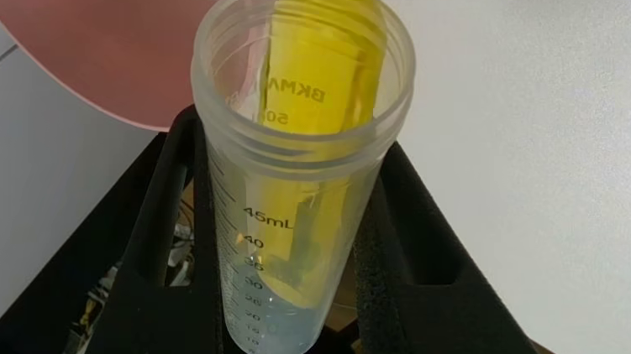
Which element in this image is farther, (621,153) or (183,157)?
(621,153)

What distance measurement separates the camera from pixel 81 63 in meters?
0.248

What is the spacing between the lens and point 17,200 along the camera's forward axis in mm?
511

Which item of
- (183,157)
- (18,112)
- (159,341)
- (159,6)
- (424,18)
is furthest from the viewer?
(18,112)

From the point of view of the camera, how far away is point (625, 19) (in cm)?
20.2

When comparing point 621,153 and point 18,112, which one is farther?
point 18,112

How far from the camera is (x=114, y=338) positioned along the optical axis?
70 mm

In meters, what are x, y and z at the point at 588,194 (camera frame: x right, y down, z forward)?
(0.123, 0.007, 0.269)

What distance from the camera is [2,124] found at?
41.9 centimetres

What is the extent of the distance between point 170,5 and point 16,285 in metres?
0.504

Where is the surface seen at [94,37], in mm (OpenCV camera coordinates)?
(-109, -69, 253)

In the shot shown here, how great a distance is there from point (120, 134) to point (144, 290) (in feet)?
2.156

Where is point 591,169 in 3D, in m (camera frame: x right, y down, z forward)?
(0.119, -0.004, 0.257)

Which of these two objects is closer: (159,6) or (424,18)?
(424,18)

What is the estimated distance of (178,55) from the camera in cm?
25.0

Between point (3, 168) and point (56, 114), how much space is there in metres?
0.074

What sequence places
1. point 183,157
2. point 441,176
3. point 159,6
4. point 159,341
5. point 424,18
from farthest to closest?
point 441,176, point 159,6, point 424,18, point 183,157, point 159,341

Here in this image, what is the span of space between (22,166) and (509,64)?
1.438ft

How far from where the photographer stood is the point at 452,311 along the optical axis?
0.078 metres

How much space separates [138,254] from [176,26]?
0.197m

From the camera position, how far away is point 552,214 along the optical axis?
0.289 meters

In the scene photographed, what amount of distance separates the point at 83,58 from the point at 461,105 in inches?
7.15

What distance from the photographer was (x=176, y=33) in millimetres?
255
